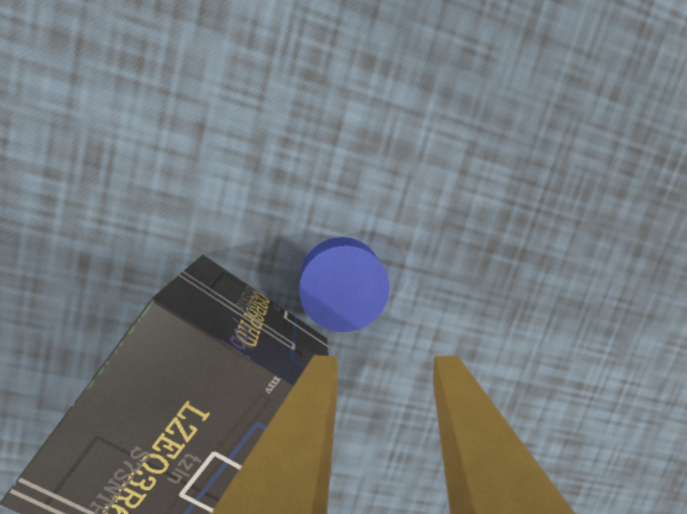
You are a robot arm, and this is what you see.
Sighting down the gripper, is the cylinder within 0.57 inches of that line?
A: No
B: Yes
A
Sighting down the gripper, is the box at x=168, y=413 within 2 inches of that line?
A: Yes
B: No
B
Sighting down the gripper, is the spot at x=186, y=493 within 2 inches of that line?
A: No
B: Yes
A
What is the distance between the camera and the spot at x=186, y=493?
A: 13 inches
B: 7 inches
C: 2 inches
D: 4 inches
B
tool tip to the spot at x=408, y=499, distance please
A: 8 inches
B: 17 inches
A
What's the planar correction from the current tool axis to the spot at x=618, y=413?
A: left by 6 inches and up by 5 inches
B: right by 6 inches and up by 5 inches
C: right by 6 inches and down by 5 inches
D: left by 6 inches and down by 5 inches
C
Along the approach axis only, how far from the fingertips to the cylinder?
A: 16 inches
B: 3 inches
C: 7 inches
B
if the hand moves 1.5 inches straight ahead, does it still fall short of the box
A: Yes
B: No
B
